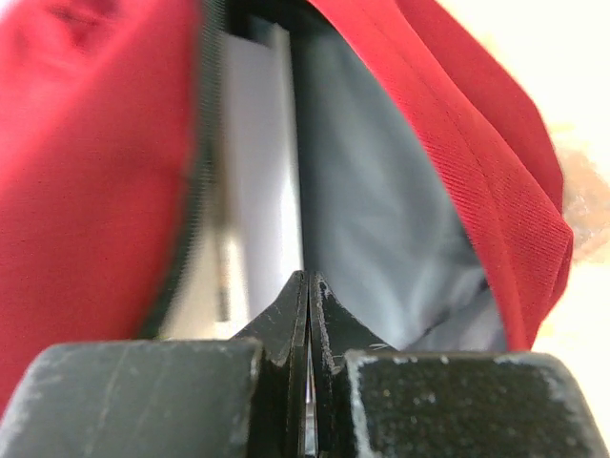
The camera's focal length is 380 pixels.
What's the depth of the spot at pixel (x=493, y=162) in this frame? 13.3 centimetres
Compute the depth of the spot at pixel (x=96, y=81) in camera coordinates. 13.2 centimetres
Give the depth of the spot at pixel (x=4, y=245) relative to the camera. 11.6 centimetres
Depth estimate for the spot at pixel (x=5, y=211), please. 11.7 centimetres
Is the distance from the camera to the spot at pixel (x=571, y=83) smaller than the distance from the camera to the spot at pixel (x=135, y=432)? nope
